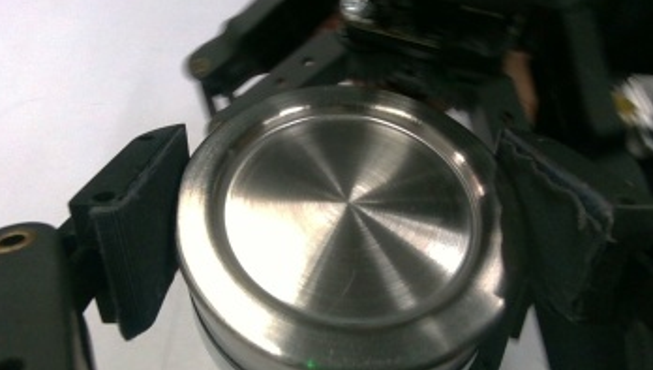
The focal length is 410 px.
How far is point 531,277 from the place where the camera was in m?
0.092

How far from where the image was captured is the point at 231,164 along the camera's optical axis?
0.093 meters

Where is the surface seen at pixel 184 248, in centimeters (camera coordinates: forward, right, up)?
(8.1, -2.8, -1.3)

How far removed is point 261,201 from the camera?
8.9 cm

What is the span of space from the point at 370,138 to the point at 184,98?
252 mm

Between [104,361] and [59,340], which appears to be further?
[104,361]

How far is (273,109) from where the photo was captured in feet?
0.333

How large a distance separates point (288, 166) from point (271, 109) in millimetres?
17

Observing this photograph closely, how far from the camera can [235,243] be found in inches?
3.26

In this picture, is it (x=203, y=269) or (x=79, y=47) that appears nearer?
(x=203, y=269)

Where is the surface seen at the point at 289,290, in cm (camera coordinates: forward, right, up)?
(7.7, -0.7, -2.0)

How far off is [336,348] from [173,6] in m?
0.397

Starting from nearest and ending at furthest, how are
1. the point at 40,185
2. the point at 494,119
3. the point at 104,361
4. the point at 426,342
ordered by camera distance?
the point at 426,342 < the point at 494,119 < the point at 104,361 < the point at 40,185

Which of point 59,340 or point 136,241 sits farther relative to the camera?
point 136,241

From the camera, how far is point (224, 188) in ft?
0.295

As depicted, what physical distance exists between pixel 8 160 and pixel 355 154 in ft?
0.934

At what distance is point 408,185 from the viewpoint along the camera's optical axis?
93 millimetres

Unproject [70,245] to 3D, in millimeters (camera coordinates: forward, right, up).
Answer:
(74, -48, -11)

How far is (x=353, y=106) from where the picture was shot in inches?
4.11

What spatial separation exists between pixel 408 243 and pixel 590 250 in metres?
0.033

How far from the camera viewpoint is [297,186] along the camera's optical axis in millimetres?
92

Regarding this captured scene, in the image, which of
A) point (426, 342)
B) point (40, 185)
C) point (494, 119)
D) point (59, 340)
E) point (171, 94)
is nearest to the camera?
point (59, 340)
